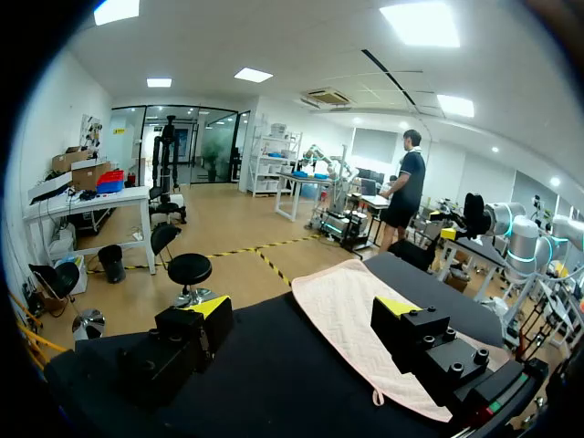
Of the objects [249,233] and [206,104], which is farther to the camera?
[206,104]

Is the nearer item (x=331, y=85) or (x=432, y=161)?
(x=331, y=85)

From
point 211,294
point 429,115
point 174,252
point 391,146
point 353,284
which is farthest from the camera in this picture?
point 391,146

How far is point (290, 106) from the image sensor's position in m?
3.50

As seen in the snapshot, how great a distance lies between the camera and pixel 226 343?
0.980ft

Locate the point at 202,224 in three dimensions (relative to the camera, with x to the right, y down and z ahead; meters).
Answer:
(-1.317, -0.016, 2.381)

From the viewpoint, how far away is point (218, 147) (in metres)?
3.99

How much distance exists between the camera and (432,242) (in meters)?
1.55

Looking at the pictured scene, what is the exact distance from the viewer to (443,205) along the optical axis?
2390 mm

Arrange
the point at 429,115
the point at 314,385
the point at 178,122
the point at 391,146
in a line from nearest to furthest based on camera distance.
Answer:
the point at 314,385 < the point at 429,115 < the point at 178,122 < the point at 391,146

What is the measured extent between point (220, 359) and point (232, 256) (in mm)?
1713

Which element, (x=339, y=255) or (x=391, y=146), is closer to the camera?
(x=339, y=255)

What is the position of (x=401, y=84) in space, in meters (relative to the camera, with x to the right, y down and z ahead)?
(1.331, -1.864, 1.766)

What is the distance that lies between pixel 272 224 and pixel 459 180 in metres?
4.00

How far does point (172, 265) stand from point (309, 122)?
395.4 cm

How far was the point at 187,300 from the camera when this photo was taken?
1.11 m

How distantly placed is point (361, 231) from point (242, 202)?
7.253ft

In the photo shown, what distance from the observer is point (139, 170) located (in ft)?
9.70

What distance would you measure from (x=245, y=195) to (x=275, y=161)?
952mm

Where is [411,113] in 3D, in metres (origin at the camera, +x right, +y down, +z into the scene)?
(1.895, -1.917, 2.478)

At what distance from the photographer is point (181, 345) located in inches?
2.15

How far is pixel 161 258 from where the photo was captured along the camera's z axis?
148.6 cm

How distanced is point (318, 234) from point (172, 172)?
2253 millimetres
